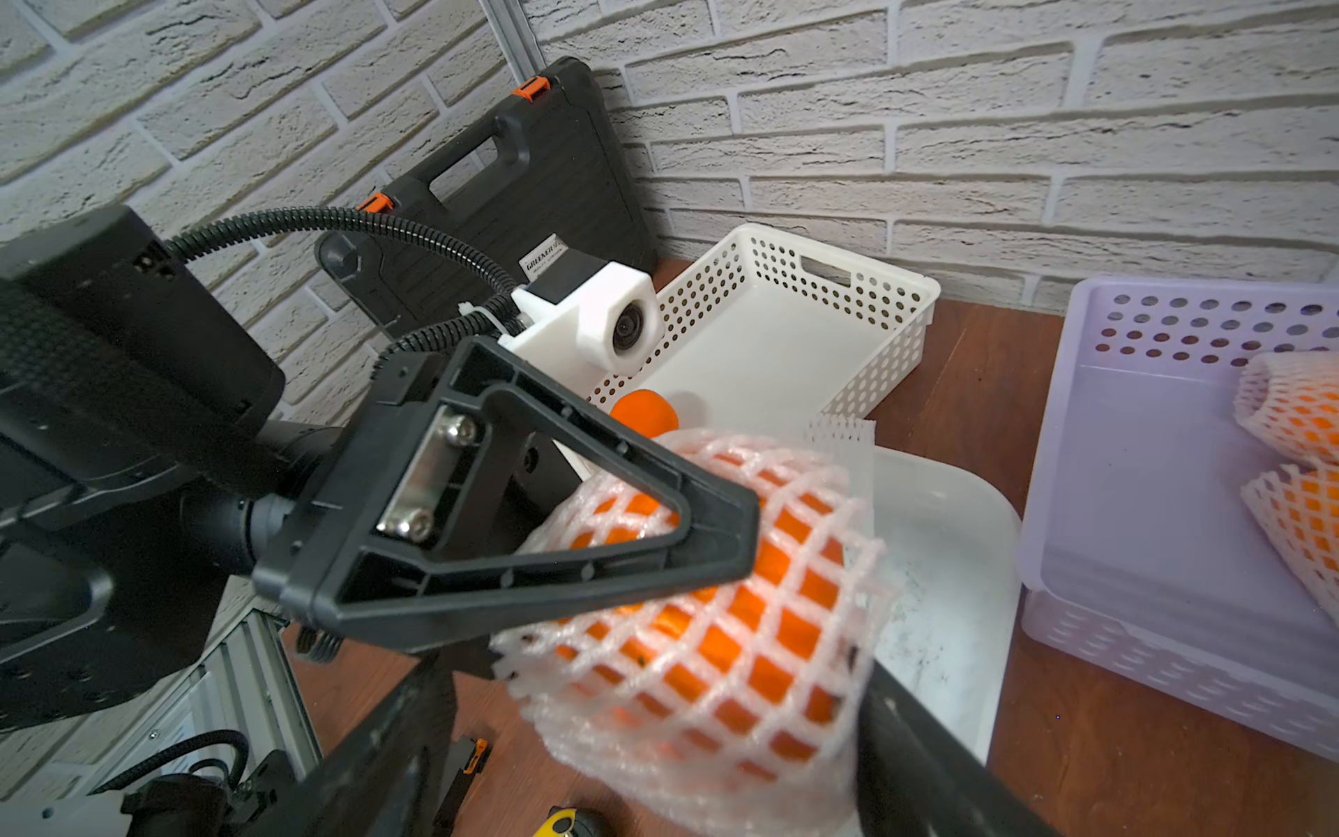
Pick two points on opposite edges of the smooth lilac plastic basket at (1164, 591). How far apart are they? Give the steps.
Physical span: about 25.4 cm
Opposite edges: (1178, 281), (1178, 697)
Apparent span = 697 - 281 = 416 px
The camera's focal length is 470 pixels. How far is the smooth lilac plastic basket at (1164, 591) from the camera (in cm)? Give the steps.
Depth = focal length * physical span / apparent span = 470 * 25.4 / 416 = 28.7 cm
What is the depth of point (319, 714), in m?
0.479
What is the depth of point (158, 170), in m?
0.445
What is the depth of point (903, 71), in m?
0.398
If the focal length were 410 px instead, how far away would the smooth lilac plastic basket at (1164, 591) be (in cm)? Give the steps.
Depth = focal length * physical span / apparent span = 410 * 25.4 / 416 = 25.0 cm
